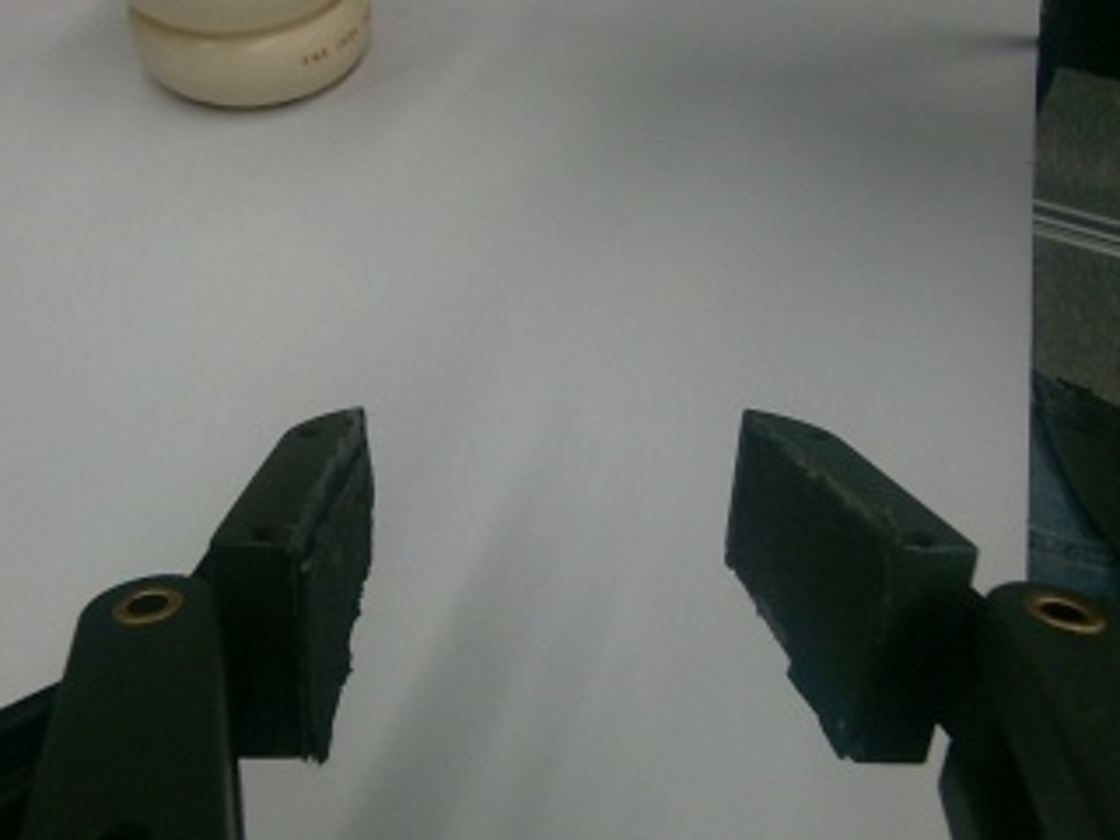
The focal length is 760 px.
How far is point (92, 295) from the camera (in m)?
0.26
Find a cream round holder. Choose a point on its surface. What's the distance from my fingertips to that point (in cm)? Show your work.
Where the fingertips would meet: pixel (555, 463), depth ≈ 11.2 cm
Cream round holder: pixel (253, 68), depth ≈ 29.5 cm
Forward = object depth − fingertip depth = 29.5 − 11.2 = 18.3 cm
Right of the fingertips ≈ -10.0 cm
Down from the fingertips ≈ -14.4 cm
Straight-line distance = √(forward² + right² + down²) = √(18.3² + (-10.0)² + (-14.4)²) = 25.3 cm
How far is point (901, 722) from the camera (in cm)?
7.4
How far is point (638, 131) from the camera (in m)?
0.31
